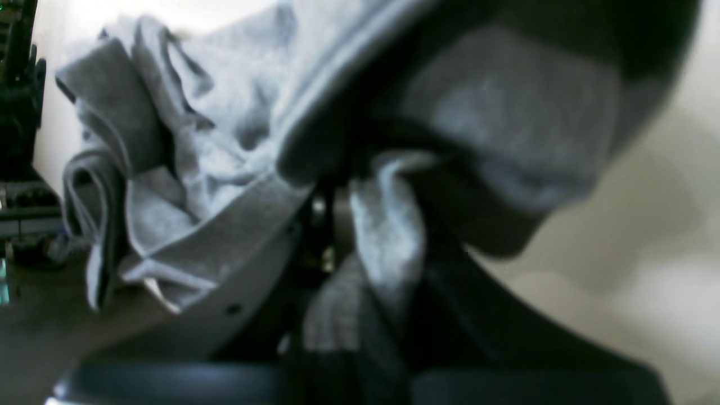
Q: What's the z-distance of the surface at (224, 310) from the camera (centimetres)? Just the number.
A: 5.6
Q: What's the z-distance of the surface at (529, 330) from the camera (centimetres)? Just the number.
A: 5.3
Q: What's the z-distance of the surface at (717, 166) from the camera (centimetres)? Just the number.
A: 7.9
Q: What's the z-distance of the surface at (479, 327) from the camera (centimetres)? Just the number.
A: 5.3
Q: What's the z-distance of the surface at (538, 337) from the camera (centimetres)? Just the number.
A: 5.1
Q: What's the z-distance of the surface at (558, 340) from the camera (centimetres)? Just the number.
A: 5.1
